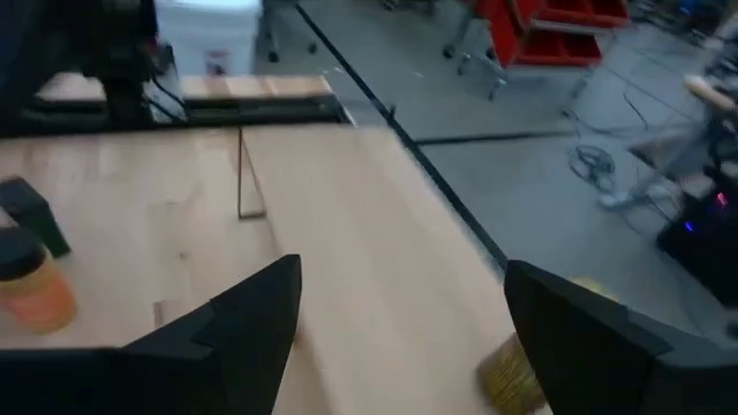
Estimate how much forward motion is left before the fingertips come level with the orange jar at (37,297).
about 19.2cm
Say the move that gets the fingers lined up with the orange jar at (37,297).
31.5cm left / 13.8cm down
